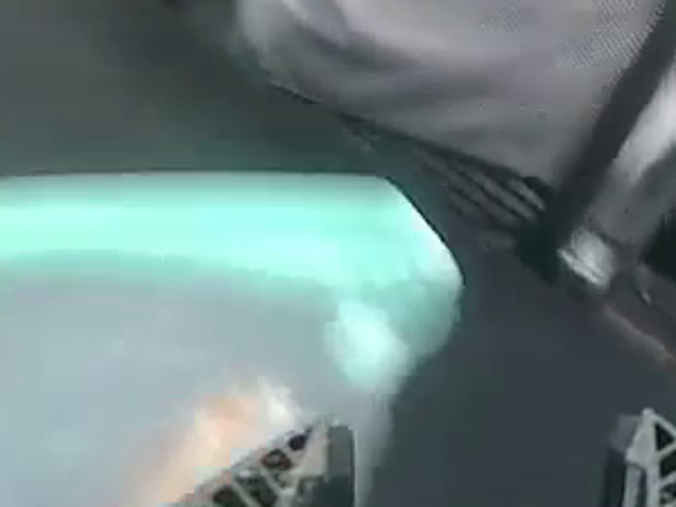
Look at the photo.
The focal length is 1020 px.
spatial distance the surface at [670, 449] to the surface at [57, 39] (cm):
52.1
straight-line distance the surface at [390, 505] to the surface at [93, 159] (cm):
22.7
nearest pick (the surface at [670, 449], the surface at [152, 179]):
surface at [670, 449]
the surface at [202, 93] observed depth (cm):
57.6
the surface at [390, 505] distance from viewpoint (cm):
41.6
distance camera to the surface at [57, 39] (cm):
57.7
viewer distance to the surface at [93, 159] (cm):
51.6
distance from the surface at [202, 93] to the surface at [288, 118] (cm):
4.8
